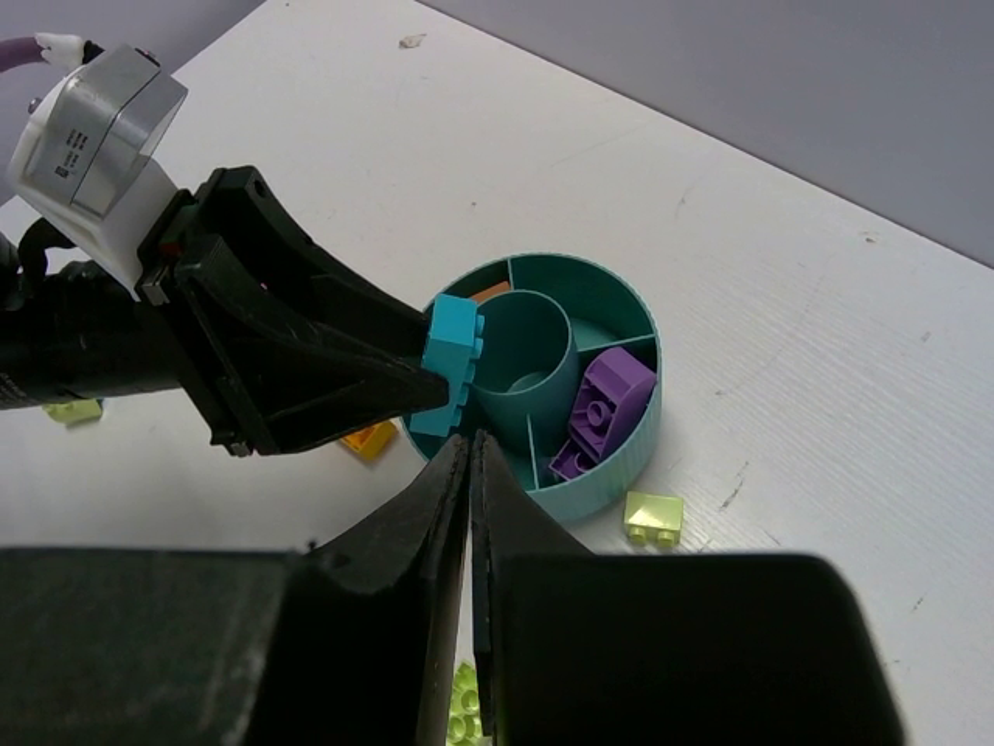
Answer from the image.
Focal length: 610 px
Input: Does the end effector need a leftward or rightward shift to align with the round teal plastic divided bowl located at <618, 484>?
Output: Right.
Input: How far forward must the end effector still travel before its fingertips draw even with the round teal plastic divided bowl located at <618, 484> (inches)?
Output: 3.6 in.
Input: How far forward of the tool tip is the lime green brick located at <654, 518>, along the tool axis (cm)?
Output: 7.8 cm.
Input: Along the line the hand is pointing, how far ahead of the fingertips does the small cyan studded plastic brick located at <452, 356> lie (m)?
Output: 0.095 m.
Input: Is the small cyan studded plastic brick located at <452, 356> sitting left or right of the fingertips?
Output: Left.
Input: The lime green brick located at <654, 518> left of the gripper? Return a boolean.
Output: False
